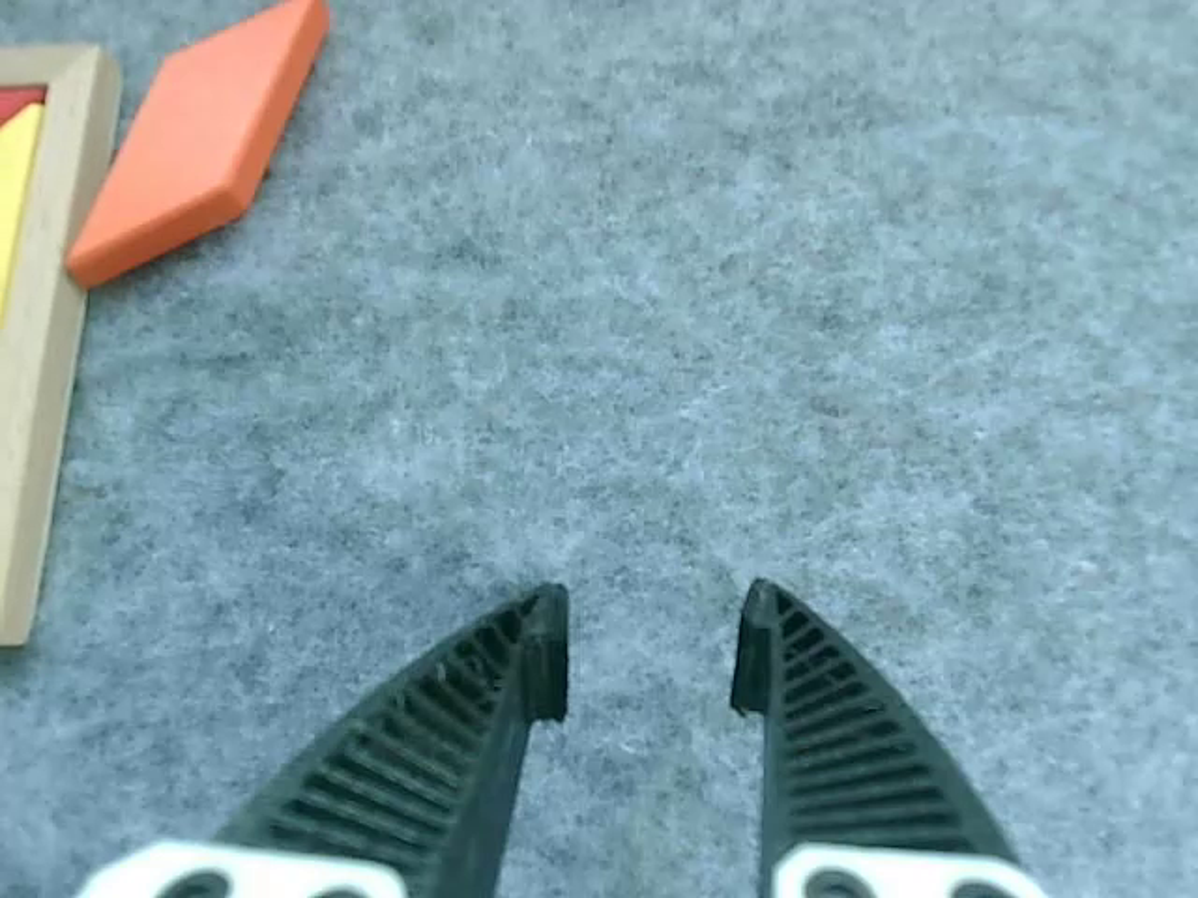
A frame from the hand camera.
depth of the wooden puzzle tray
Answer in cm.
16.9
